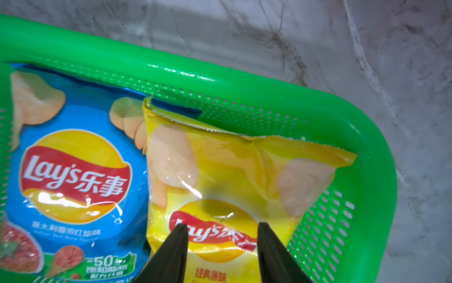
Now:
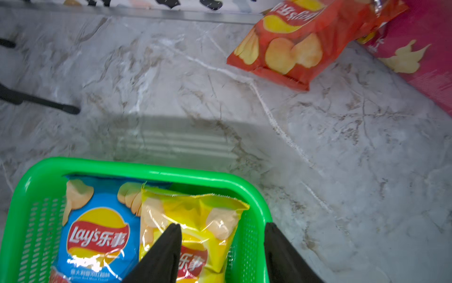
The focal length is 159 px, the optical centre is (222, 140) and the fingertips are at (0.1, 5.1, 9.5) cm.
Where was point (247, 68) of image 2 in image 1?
out of view
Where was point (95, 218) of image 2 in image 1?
[70, 147]
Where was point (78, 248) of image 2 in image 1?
[42, 190]
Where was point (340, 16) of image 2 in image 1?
out of view
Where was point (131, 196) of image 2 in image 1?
[135, 120]
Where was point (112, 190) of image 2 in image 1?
[100, 104]
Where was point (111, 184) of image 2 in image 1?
[98, 94]
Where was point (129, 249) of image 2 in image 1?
[130, 204]
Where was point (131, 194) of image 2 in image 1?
[135, 117]
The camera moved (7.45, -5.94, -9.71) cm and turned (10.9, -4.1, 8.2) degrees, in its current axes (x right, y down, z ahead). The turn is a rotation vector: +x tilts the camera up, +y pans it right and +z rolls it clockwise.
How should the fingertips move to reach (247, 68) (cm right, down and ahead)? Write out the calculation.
Same point in image 1: out of view, so can't triangulate
Depth by eye ~ 26.2 cm
Right of the camera ~ 4.1 cm
Down from the camera ~ -11.1 cm
Offset = (right, down, depth) - fingertips = (4.1, -11.1, 26.2) - (0.1, 5.1, 9.5) = (4.0, -16.2, 16.7) cm
Is that point where the fingertips would close? no
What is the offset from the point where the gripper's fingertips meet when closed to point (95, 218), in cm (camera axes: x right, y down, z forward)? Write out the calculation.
Same point in image 1: (70, 147)
Lens distortion: small, but non-square pixels can throw off triangulation
Depth by eye ~ 23.3 cm
Right of the camera ~ -18.8 cm
Down from the camera ~ 10.7 cm
Offset = (right, down, depth) - fingertips = (-18.8, 10.7, 23.3) - (0.1, 5.1, 9.5) = (-18.9, 5.6, 13.8) cm
Is that point where the fingertips would close? no
